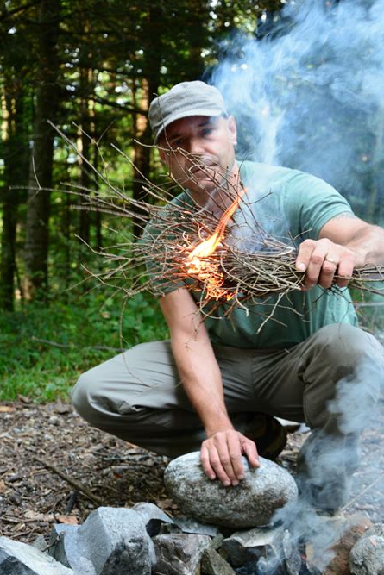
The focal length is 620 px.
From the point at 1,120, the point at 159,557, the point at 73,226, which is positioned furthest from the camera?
the point at 73,226

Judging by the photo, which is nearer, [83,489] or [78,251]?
[83,489]

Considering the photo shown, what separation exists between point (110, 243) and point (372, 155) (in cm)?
721

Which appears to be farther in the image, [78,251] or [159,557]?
[78,251]

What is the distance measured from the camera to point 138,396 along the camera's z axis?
3.31 metres

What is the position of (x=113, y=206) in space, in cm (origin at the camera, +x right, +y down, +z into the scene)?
(-34, -35, 267)

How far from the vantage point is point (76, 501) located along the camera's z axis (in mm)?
3240

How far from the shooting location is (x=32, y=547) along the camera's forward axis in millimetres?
2307

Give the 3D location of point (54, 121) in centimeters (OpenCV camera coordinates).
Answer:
(-189, -228, 855)

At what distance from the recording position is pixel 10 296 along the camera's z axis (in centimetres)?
1087

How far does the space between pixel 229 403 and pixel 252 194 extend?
3.82 ft

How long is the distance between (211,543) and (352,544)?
60 centimetres

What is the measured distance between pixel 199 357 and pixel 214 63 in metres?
4.90

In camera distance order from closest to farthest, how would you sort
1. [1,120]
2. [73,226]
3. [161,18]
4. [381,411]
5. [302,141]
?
[381,411], [302,141], [161,18], [1,120], [73,226]

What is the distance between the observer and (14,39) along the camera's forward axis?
796 centimetres

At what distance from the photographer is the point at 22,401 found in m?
4.85

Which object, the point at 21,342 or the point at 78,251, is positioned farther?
the point at 78,251

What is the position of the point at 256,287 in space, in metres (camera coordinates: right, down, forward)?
(0.26, 0.00, 2.47)

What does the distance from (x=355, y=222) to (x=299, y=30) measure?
2492mm

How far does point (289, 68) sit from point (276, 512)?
11.5 feet

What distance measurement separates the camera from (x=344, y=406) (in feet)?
9.45

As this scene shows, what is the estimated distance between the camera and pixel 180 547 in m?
2.51

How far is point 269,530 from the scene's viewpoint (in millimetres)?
2717
